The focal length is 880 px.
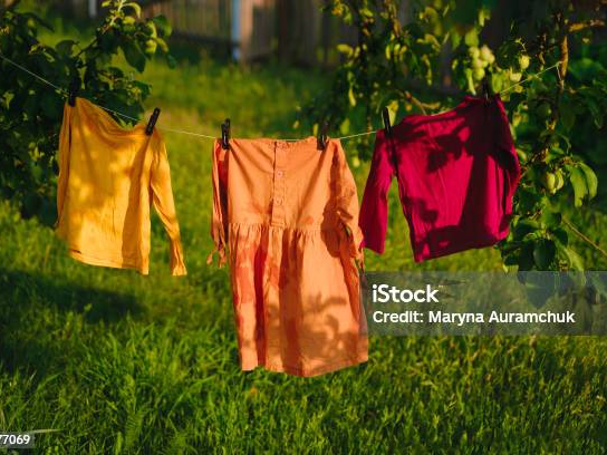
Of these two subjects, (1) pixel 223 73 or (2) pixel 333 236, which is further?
(1) pixel 223 73

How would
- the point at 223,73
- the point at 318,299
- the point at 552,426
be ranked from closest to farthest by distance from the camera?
the point at 318,299
the point at 552,426
the point at 223,73

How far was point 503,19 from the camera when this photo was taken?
184cm

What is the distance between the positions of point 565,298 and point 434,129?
5.75 ft

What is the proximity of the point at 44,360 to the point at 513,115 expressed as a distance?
2.49 metres

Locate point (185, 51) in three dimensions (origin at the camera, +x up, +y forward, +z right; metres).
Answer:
(2.27, 11.31, -1.52)

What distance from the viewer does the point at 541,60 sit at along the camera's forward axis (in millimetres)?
3598

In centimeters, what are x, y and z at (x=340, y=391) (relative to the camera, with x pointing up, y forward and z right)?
(-77, 409, 17)

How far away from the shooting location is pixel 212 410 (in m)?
3.88

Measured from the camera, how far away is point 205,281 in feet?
17.5

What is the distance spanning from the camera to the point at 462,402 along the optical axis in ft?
13.3

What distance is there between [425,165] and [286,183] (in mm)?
529

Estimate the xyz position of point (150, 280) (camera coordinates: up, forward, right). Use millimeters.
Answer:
(-320, 5275, -926)

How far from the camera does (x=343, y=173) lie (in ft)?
10.5

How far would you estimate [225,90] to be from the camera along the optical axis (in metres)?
9.49

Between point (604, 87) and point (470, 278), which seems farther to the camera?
point (470, 278)

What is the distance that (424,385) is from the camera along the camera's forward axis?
4.23 meters

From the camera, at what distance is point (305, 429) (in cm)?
387

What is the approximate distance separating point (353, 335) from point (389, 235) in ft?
8.52

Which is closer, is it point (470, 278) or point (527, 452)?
point (527, 452)

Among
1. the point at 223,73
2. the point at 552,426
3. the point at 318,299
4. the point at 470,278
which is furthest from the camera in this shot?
the point at 223,73

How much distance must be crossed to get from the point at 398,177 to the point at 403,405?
132 cm

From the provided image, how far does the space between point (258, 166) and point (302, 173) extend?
166 millimetres
